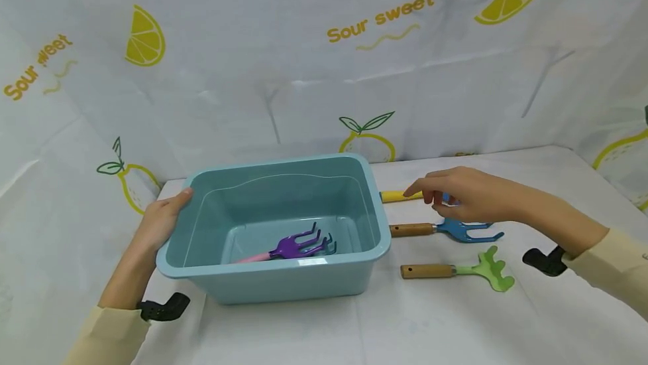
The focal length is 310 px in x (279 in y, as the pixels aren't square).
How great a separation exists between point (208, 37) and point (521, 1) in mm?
510

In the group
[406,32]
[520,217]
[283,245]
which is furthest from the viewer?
[283,245]

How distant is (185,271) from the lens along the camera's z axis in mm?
422

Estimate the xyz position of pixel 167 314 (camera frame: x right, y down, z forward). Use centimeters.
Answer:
(-21.3, 19.9, 42.1)

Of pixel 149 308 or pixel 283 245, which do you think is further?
pixel 283 245

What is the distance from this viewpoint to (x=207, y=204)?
566 mm

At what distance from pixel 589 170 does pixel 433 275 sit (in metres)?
0.431

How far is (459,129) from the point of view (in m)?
0.699

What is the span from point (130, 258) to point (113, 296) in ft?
0.172

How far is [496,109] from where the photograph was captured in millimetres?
659

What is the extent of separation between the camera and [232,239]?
2.040 ft

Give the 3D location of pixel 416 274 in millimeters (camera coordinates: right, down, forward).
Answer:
(153, 167, 537)

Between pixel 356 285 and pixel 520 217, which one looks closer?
pixel 520 217

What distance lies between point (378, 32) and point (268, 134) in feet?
1.048

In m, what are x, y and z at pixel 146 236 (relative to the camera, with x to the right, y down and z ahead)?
(-0.247, 0.084, 0.422)

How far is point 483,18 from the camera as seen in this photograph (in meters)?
0.502

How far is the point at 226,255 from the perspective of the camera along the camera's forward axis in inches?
23.70

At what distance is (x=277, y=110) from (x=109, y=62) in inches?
12.64

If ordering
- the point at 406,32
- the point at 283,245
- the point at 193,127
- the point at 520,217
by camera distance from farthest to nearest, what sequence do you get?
the point at 193,127 > the point at 283,245 > the point at 406,32 > the point at 520,217

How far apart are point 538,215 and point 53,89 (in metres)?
0.755

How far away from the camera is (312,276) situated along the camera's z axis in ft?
1.654

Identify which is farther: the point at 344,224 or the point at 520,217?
the point at 344,224

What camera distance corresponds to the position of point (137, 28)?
477 mm
